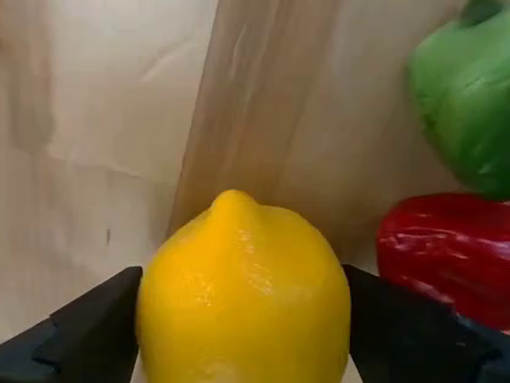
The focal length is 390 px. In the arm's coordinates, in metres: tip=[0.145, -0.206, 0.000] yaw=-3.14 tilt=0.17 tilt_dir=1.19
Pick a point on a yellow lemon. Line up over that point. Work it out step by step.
Yellow lemon: at (243, 313)
Spot straight below the gripper: (235, 286)
Offset right in the image ~ 0.000 m
Offset up in the image ~ 0.019 m (measured parallel to the ground, though from here the point appears below the landing spot)
Image right, in the arm's axes = (cos(yaw), sin(yaw)) = (cos(-3.14), sin(-3.14)) = (-1.000, -0.002)
Image up, in the arm's axes = (-sin(yaw), cos(yaw)) = (0.002, -1.000)
Move = offset right * image right + offset up * image up = 0.000 * (-1.000, -0.002) + 0.019 * (0.002, -1.000) = (0.000, -0.019) m
Target = tip + move = (0.145, -0.206) + (0.000, -0.019) = (0.145, -0.225) m
Length of the move = sqrt(0.000**2 + (-0.019)**2) = 0.019 m
Lined up to begin with (within 0.02 m)? 0.019 < 0.02, so yes
